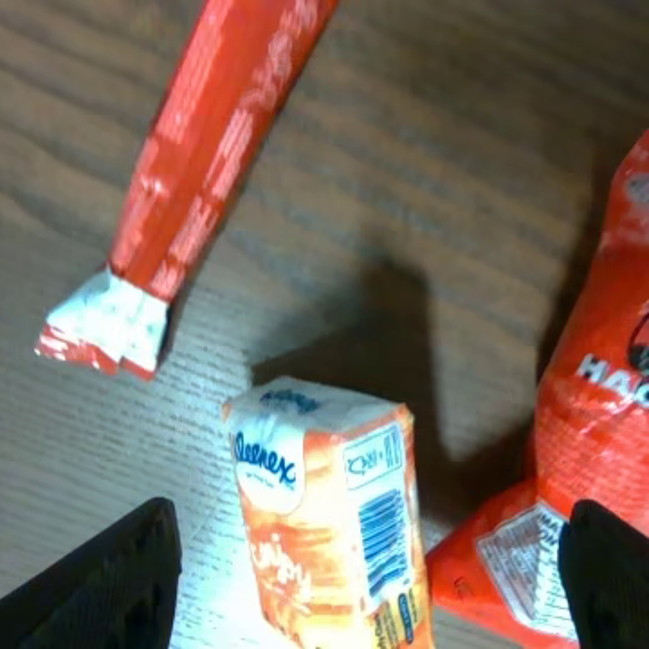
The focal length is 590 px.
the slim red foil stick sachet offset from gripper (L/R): Left by 0.04 m.
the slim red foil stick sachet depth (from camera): 0.16 m.
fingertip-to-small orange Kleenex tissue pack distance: 0.04 m.
